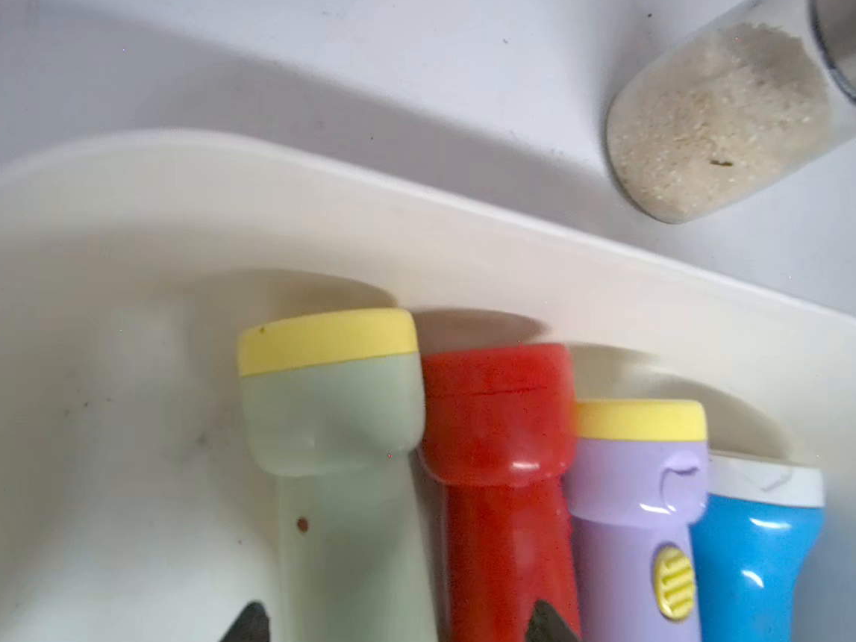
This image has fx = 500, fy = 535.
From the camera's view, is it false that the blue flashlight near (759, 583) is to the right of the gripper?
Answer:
no
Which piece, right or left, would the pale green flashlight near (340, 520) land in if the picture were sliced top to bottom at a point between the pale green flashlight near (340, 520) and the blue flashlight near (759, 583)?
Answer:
left
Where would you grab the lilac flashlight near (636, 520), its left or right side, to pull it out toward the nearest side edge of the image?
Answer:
right
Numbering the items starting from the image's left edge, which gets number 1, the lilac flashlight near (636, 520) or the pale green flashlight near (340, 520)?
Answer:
the pale green flashlight
